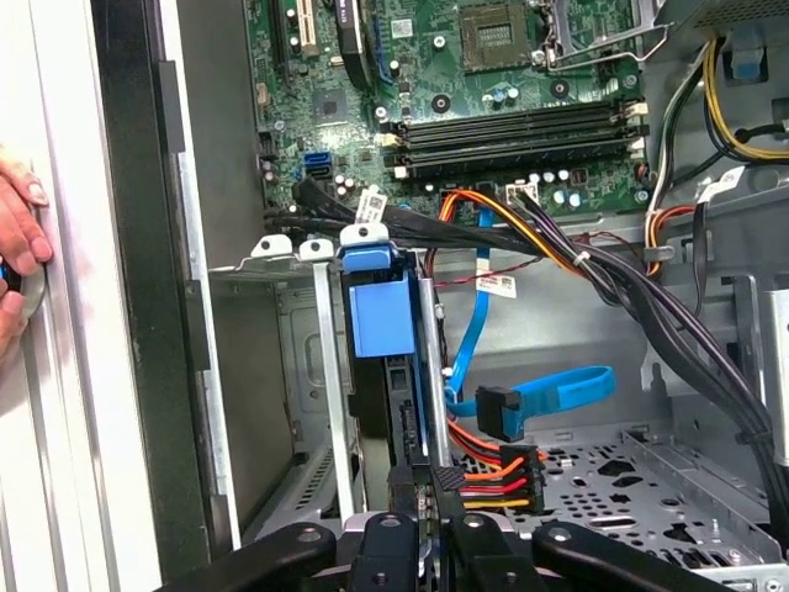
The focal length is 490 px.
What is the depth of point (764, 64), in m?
0.309
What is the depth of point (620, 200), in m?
0.309
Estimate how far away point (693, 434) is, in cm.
29.4
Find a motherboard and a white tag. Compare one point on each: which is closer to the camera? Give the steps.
Motherboard: pixel (417, 99), depth ≈ 31.4 cm
White tag: pixel (494, 284), depth ≈ 26.9 cm
Compare the depths: 26.9 < 31.4
Answer: white tag
